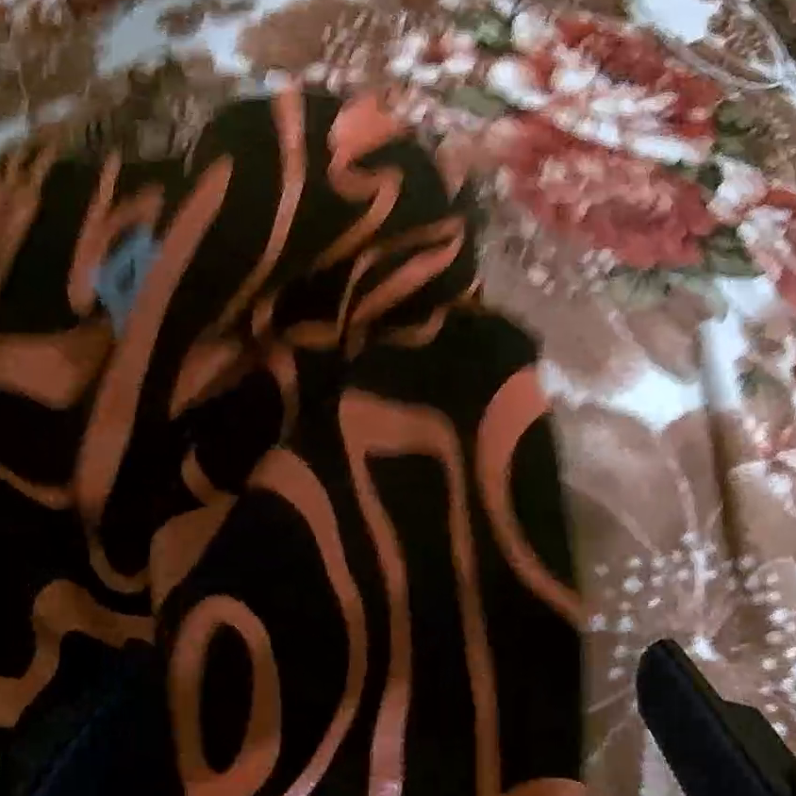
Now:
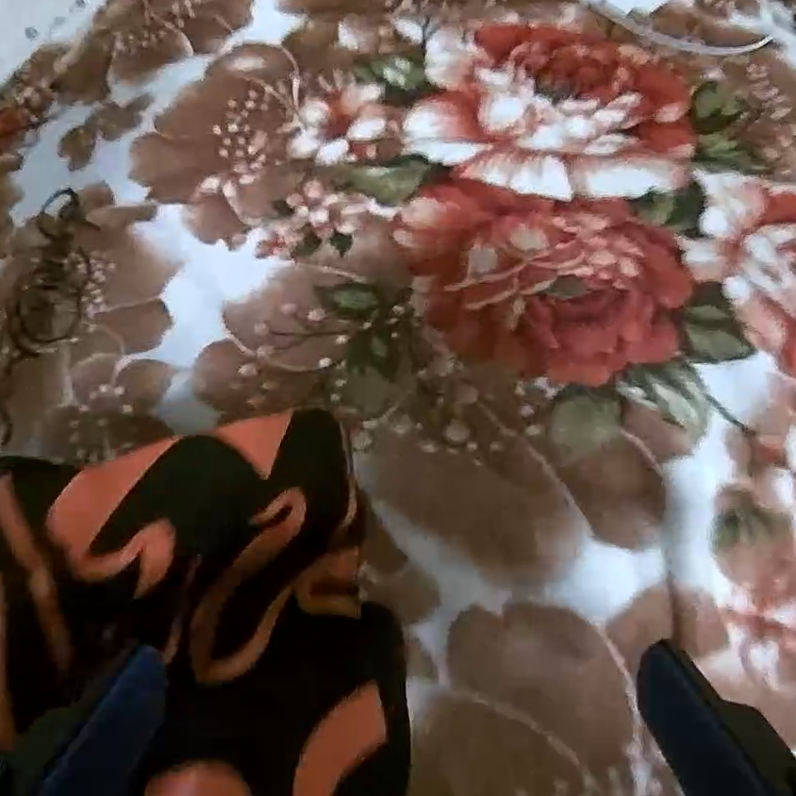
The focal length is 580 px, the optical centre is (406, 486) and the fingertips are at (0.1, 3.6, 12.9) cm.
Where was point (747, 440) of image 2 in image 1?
[756, 332]
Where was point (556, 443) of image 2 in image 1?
[616, 298]
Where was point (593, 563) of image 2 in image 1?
[650, 384]
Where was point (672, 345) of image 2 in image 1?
[697, 260]
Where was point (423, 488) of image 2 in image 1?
[513, 306]
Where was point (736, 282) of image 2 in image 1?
[746, 227]
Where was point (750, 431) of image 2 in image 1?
[758, 327]
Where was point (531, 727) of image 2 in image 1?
[607, 507]
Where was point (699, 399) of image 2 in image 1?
[720, 295]
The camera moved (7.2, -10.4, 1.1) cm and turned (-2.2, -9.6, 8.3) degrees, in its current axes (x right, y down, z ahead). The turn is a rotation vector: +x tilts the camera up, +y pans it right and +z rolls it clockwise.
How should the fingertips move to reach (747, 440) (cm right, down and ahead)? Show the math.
Same point in image 1: (756, 332)
Lens distortion: too large to triangulate
Estimated depth ≈ 21.8 cm
Right of the camera ≈ 14.7 cm
Down from the camera ≈ -2.0 cm
Offset = (right, down, depth) - fingertips = (14.7, -2.0, 21.8) - (0.1, 3.6, 12.9) = (14.6, -5.6, 8.9) cm
If I closed now, would that point be between the fingertips? no
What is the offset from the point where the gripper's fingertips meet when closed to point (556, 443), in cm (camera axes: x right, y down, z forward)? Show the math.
Same point in image 1: (616, 298)
Lens distortion: too large to triangulate
Estimated depth ≈ 23.1 cm
Right of the camera ≈ 6.2 cm
Down from the camera ≈ -1.8 cm
Offset = (right, down, depth) - fingertips = (6.2, -1.8, 23.1) - (0.1, 3.6, 12.9) = (6.1, -5.4, 10.2) cm
If I closed now, would that point be between the fingertips? no
